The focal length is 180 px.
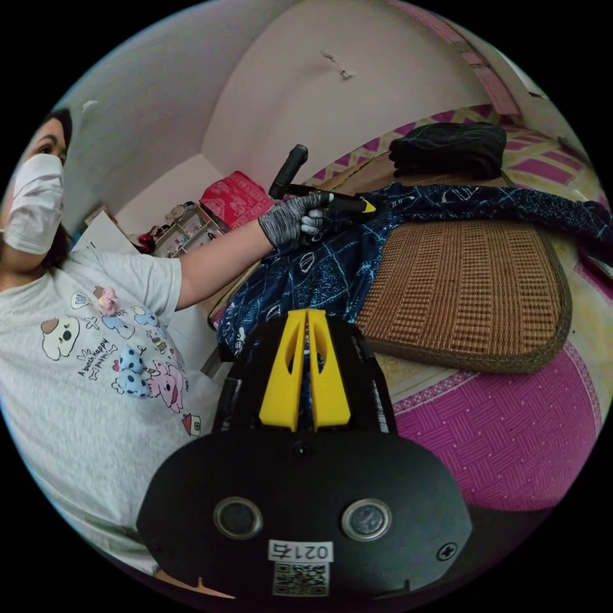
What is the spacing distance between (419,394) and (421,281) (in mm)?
175

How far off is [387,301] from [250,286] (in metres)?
0.524

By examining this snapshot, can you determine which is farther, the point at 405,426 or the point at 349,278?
the point at 349,278

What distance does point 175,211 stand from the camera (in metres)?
2.123

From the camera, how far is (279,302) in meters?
0.434

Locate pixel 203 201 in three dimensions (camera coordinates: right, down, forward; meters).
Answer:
(-1.627, -1.713, 2.196)

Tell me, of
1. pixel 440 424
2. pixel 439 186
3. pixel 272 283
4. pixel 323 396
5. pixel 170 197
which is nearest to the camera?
pixel 323 396

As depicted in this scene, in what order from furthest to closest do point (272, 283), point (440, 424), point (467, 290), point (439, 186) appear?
point (272, 283)
point (439, 186)
point (467, 290)
point (440, 424)

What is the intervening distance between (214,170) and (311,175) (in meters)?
2.065

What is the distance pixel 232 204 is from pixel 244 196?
0.222m

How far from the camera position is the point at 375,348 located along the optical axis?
0.812 ft

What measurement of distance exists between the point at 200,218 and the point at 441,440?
349.5cm

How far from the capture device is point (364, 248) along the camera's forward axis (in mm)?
348

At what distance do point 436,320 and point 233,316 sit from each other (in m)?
0.569

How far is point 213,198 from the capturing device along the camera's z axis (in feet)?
7.395

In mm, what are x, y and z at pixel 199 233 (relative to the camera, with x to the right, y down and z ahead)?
(-1770, -1280, 2451)

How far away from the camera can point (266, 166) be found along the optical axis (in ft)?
6.923

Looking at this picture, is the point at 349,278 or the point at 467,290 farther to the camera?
the point at 349,278

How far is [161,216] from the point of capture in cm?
207.9

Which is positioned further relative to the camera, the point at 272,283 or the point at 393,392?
the point at 272,283

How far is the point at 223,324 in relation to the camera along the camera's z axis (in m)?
0.614

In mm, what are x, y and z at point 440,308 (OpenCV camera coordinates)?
(183, -5, 208)

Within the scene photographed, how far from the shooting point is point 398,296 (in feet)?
0.880
